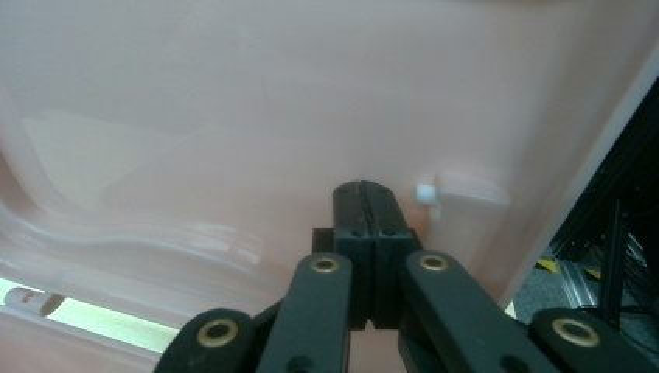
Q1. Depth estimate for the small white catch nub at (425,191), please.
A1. ~12.9 centimetres

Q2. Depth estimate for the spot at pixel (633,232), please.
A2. ~102.7 centimetres

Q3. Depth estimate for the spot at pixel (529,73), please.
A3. ~10.0 centimetres

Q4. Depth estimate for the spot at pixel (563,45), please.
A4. ~9.3 centimetres

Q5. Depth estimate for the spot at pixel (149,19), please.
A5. ~12.3 centimetres

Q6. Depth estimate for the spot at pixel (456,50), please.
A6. ~10.2 centimetres

